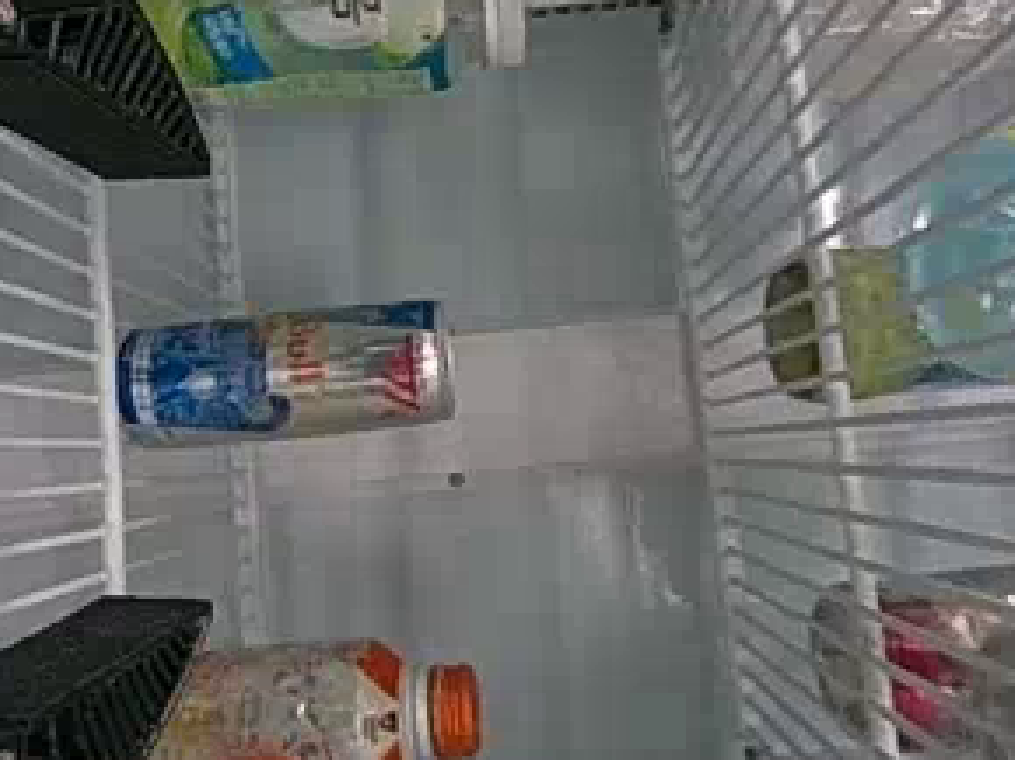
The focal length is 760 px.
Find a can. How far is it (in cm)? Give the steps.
Position in the image: (320, 372)
Edge pixels: (122, 389), (450, 362)
Size in the image = √((450 − 122)² + (389 − 362)²) = 329 px
True size ≈ 13.1 cm
Depth = focal length × true size ÷ size in the image = 760 × 13.1 ÷ 329 = 30.3 cm
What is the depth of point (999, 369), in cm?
19.8
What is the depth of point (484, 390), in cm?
46.3
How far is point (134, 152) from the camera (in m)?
0.160
